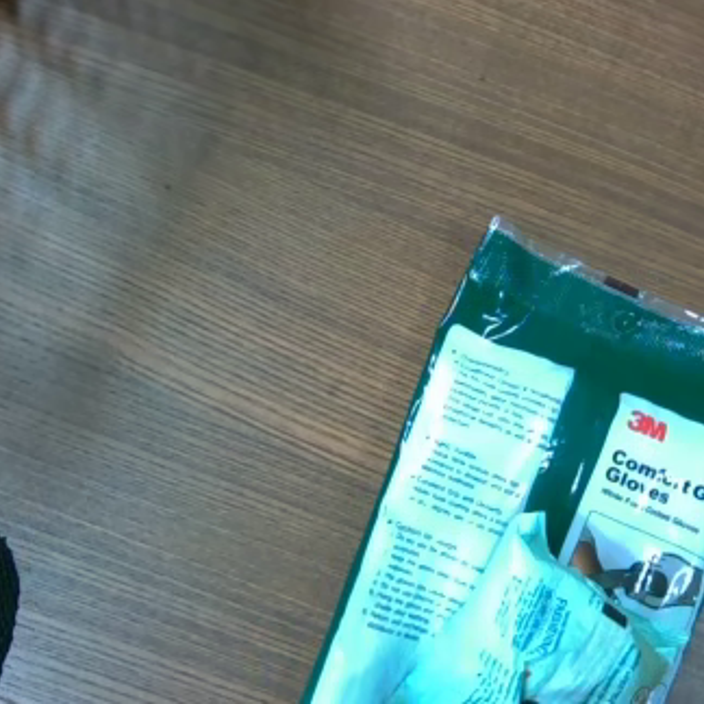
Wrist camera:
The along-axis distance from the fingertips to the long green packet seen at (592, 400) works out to 15.8 cm.
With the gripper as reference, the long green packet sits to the right.
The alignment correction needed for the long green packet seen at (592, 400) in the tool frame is 8.0 cm to the right and 7.7 cm down.
